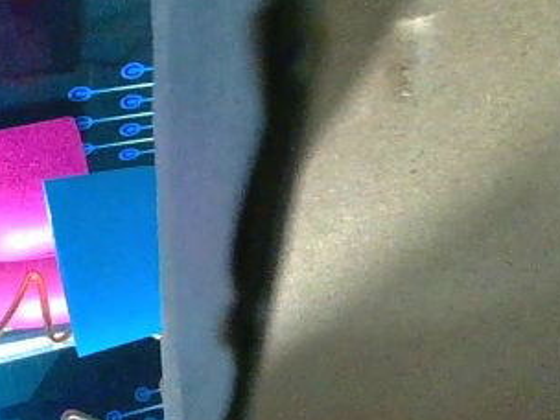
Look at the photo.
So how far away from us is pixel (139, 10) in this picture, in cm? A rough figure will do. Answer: 46cm
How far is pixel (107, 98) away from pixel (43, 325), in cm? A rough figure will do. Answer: 18cm
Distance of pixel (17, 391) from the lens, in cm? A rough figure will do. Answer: 81cm
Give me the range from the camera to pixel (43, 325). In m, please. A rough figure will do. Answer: 0.45m
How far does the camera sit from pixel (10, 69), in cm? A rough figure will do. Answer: 46cm
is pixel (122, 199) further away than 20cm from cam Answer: yes
